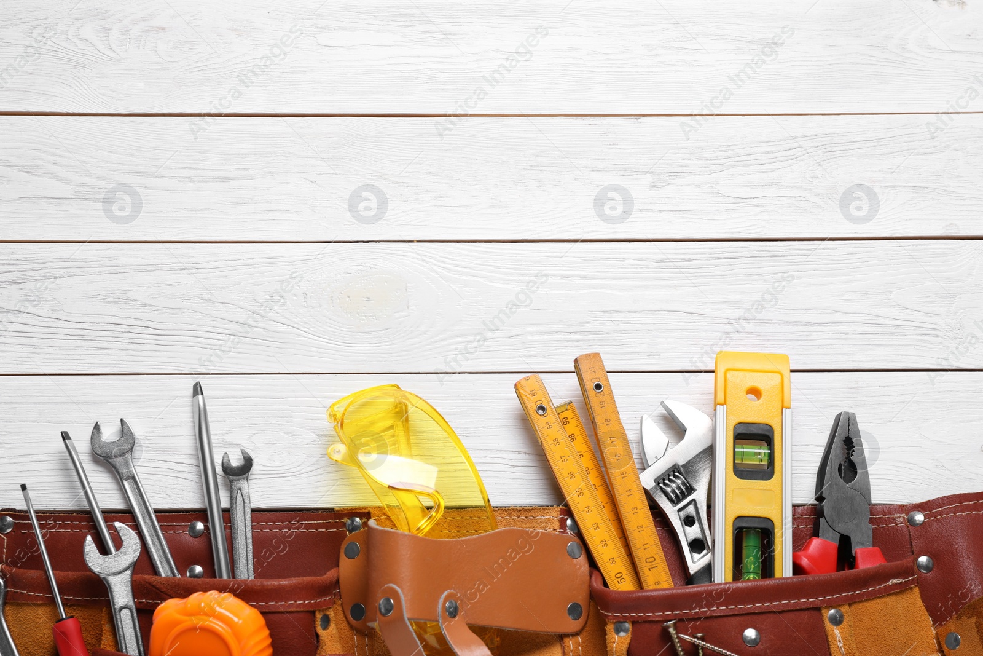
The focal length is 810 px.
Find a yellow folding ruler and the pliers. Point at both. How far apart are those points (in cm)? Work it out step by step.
Yellow folding ruler: at (622, 473), depth ≈ 46.9 cm
Pliers: at (842, 505), depth ≈ 47.4 cm
Offset across the image ≈ 13.1 cm
Depth offset = 47.4 - 46.9 = 0.5 cm
Total distance = √(offset across the image² + depth offset²) = √(13.1² + 0.5²) = 13.1 cm
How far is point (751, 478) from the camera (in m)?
0.46
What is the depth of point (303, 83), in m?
0.52
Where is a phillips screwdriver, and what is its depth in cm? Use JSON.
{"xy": [88, 493], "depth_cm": 48.4}
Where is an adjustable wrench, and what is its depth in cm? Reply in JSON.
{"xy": [683, 481], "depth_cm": 47.9}
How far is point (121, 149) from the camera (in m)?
0.52
